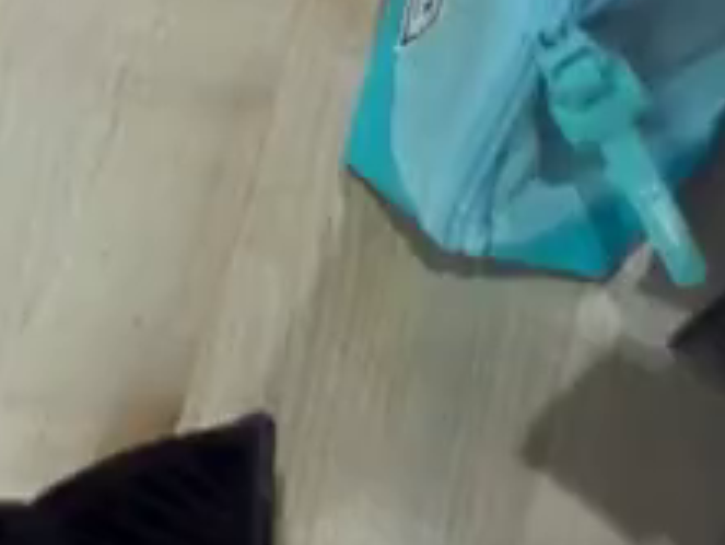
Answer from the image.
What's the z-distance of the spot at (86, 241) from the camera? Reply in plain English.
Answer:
The spot at (86, 241) appears at a camera distance of 31.7 cm.
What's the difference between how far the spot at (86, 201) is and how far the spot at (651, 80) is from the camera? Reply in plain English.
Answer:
The front-to-back separation from the spot at (651, 80) back to the spot at (86, 201) is 4.3 cm.
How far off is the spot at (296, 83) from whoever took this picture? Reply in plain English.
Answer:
The z-distance from the camera to the spot at (296, 83) is 33.2 cm.
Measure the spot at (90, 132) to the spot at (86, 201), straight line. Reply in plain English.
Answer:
Measured point to point, the spot at (90, 132) and the spot at (86, 201) are 2.0 cm apart.
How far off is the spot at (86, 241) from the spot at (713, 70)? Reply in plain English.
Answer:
The distance of the spot at (713, 70) from the spot at (86, 241) is about 16.1 cm.
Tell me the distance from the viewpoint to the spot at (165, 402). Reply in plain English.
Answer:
Relative to the camera, the spot at (165, 402) sits at a depth of 30.3 cm.
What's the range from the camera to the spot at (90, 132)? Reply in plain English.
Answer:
In this image, the depth of the spot at (90, 132) is roughly 32.7 cm.
